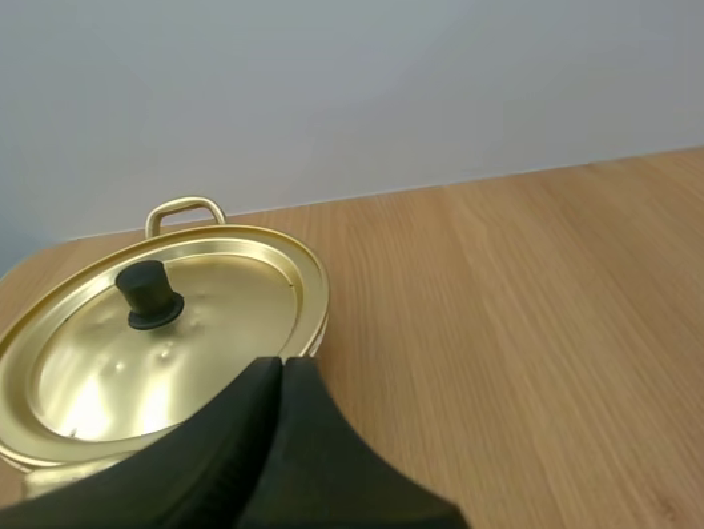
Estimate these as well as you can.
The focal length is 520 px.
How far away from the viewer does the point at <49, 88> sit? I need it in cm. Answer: 42.7
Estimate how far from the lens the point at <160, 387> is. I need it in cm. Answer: 21.6
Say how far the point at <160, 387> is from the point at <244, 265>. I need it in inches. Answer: 3.8
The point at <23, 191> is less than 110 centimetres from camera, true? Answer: Yes
